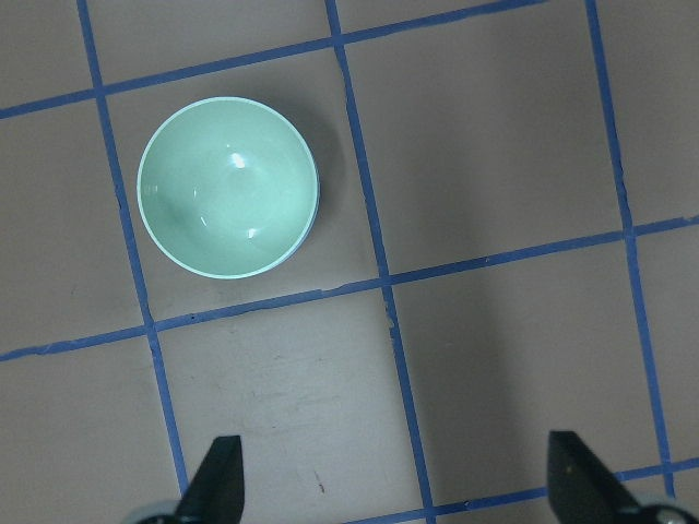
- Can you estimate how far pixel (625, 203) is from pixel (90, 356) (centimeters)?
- around 55.1 centimeters
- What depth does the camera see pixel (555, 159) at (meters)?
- around 0.487 meters
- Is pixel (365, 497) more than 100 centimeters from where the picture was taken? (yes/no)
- no
